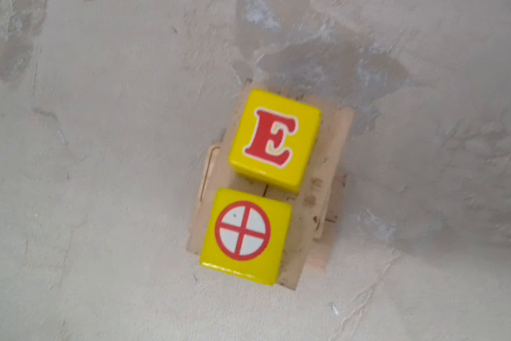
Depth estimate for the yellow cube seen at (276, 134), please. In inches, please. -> Maybe 6 inches.
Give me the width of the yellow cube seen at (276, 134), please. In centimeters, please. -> Somewhere near 3 centimeters.
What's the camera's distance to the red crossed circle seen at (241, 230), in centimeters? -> I'd estimate 15 centimeters.
